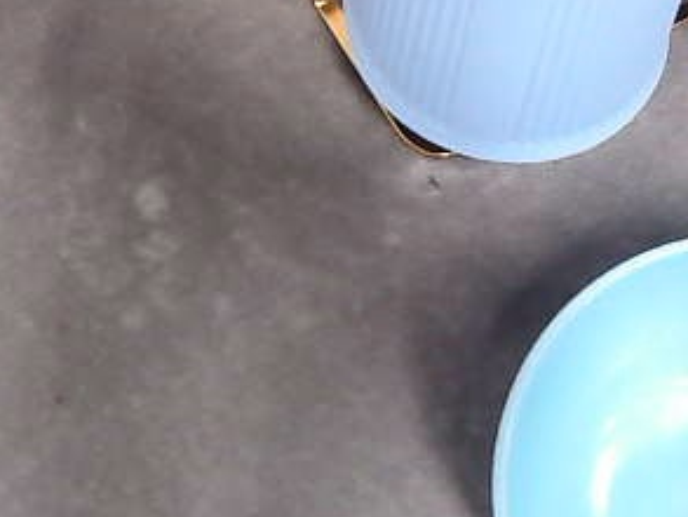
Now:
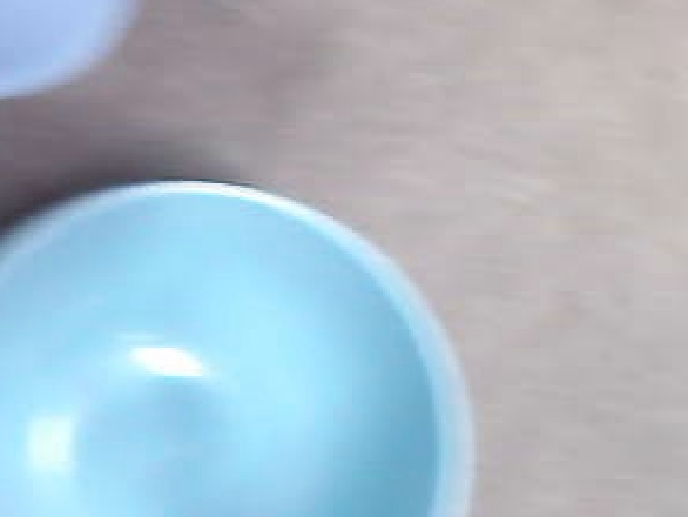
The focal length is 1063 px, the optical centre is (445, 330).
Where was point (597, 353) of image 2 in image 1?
out of view
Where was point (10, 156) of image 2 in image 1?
[559, 207]
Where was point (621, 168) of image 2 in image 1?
out of view
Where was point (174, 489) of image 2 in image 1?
out of view
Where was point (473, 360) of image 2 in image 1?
out of view
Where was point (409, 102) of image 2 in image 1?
out of view
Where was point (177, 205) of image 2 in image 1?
out of view
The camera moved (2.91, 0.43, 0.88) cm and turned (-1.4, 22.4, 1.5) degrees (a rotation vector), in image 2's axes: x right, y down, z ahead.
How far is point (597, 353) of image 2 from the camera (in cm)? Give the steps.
Match in image 1: out of view, so can't triangulate
Estimated depth: about 35.6 cm
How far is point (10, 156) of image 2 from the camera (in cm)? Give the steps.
Match in image 1: (559, 207)
Lens distortion: small
Corrected for the turn = (559, 207) rotated by (1.4, -22.4, -1.5) degrees = (130, 178)
Shift in x = 130 - 10 = 120 px
Pixels from centre = 130 - 445 = -315 px
Depth = (focal length * move right - pixels from centre * move ahead) / shift = (1063 * 2.91 - (-315) * 0.88) / 120 = (3093.33 - (-277.2)) / 120 = 3370.53 / 120 = 28.1 cm
